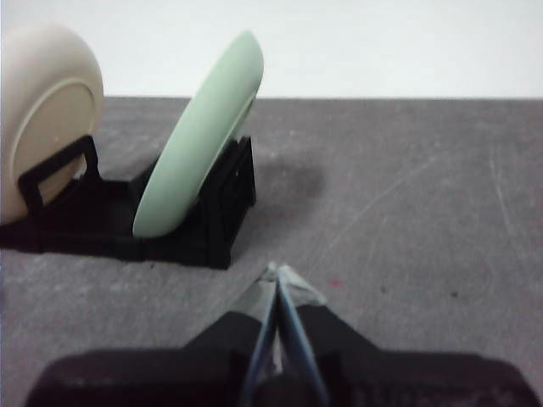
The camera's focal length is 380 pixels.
What is the depth value of pixel column 33, row 288? -> 0.317m
Tell me the distance between the camera and pixel column 359, row 48. -> 0.690m
What's the distance to pixel column 61, row 17 from the camera position? -> 0.742m
So which is further, pixel column 4, row 124 or pixel column 520, row 43? -> pixel column 520, row 43
So how far is pixel column 4, row 124 from pixel column 520, row 43? -> 0.741m
how far away is pixel column 97, row 298 from the camera in this shot -> 0.305m
From pixel column 153, row 280, how far is pixel column 61, row 17? -> 0.675m
